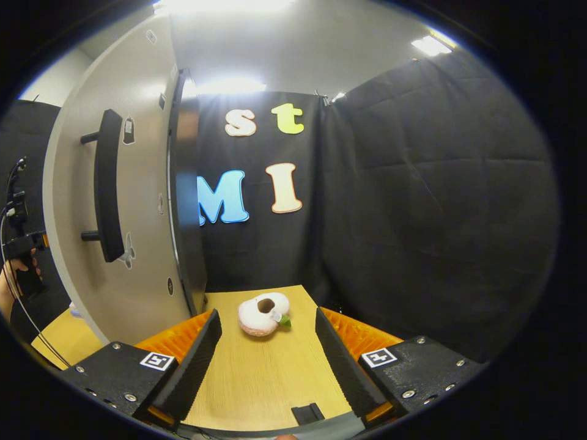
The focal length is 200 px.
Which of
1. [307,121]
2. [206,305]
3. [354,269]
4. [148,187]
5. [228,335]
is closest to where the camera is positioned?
[148,187]

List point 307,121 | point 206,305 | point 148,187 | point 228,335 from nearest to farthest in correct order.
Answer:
point 148,187 < point 228,335 < point 206,305 < point 307,121

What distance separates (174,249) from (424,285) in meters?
0.832

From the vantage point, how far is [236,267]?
91.0 cm

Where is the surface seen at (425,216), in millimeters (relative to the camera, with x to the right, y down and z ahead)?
(504, -20, 608)

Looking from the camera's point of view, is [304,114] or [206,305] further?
[304,114]

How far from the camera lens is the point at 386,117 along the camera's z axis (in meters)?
0.707

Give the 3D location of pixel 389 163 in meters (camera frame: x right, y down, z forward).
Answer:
(0.423, -0.273, 0.732)

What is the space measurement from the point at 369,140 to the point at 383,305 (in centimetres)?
84.4

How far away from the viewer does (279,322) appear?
1.915 feet

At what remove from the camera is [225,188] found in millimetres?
892

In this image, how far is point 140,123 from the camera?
0.186 m

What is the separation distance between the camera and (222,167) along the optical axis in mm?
897

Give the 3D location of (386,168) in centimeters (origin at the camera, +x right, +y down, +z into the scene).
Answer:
(41.1, -25.1, 74.7)

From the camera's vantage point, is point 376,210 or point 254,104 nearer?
point 376,210

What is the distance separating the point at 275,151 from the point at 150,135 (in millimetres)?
801

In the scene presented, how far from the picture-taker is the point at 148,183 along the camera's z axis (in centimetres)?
24.5

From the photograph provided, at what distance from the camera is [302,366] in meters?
0.401

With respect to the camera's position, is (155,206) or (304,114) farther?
(304,114)

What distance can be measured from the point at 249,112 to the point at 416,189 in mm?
987

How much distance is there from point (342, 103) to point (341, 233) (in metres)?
0.842

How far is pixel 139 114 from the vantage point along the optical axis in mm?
177

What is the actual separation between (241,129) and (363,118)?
0.657 m
